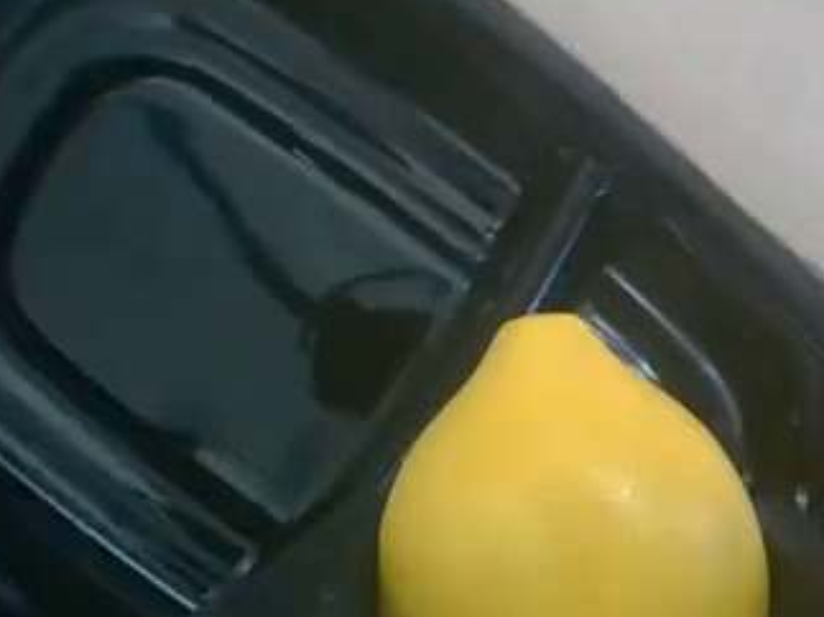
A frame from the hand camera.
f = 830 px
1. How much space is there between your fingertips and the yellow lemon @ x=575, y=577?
2.5 cm from the fingertips.
